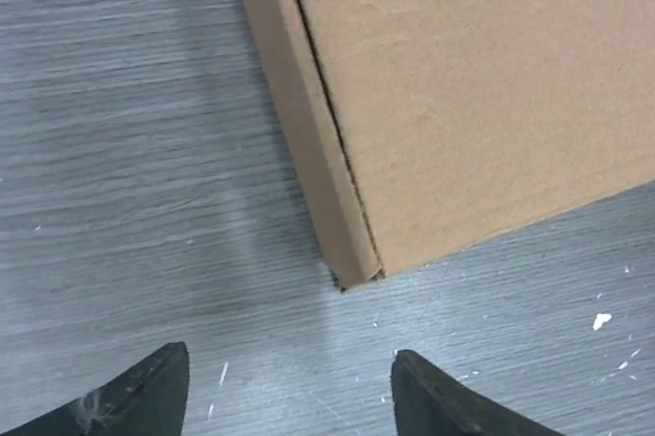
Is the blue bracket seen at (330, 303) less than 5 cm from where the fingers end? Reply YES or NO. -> I'd need a view that shows the blue bracket, and this one doesn't.
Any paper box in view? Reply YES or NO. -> YES
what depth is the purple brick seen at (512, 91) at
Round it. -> This image doesn't seem to have a purple brick in it.
